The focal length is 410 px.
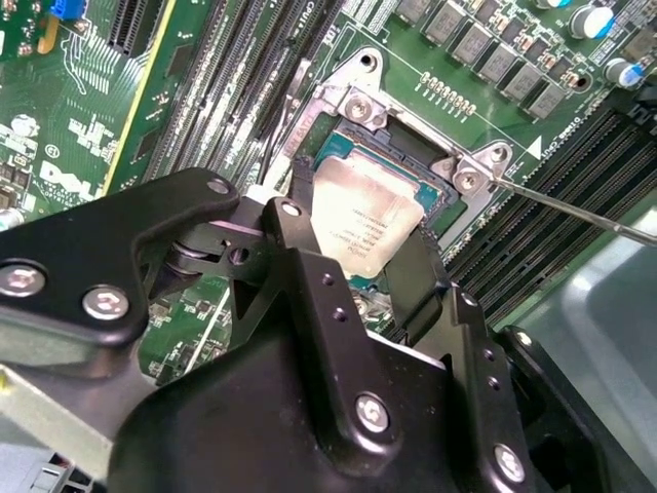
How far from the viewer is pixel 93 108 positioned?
14.2 centimetres

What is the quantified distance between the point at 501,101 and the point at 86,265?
5.08 inches

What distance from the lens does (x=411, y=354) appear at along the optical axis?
0.292 feet

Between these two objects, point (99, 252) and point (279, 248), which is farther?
point (279, 248)

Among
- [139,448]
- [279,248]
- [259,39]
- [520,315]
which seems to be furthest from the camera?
[520,315]

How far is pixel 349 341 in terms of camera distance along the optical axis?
0.234 feet

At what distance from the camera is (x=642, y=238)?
3.73 inches

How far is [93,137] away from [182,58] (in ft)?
0.17

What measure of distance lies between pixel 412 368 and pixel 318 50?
0.10 meters

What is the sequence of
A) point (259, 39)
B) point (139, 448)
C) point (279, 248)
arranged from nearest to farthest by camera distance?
point (139, 448) → point (279, 248) → point (259, 39)

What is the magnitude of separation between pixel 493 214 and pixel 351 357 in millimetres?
111

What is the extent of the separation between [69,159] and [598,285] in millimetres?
212

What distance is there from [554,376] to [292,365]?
0.235 ft

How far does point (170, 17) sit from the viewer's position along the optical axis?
0.320ft

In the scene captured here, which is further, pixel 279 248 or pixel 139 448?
pixel 279 248

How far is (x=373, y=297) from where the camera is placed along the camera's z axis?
0.18 meters

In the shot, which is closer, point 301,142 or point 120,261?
point 120,261

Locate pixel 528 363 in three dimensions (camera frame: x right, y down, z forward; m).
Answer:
(0.051, 0.030, 0.103)

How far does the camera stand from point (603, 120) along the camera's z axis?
13.3 centimetres

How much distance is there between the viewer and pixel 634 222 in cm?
15.6

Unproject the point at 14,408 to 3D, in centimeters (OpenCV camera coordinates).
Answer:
(-4.5, 2.4, 5.8)

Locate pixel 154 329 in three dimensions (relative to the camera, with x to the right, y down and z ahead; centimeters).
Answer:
(-8.4, 4.1, 19.8)

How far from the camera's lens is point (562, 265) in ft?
0.54
